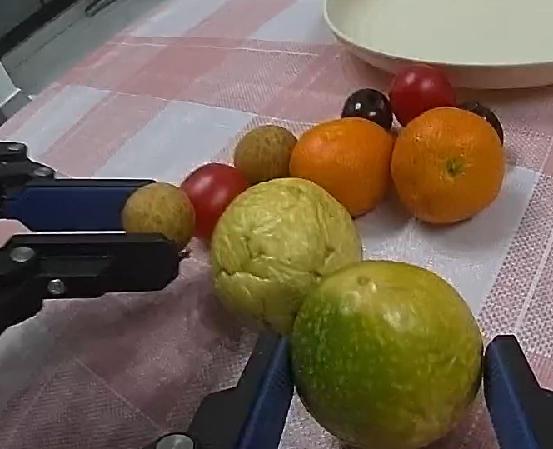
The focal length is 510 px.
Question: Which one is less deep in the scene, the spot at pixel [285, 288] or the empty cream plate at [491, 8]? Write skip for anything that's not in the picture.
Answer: the spot at pixel [285, 288]

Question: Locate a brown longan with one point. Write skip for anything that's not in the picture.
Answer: [158, 210]

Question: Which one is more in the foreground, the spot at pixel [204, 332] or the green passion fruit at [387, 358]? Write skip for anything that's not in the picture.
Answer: the green passion fruit at [387, 358]

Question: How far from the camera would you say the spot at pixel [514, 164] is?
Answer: approx. 6.5 in

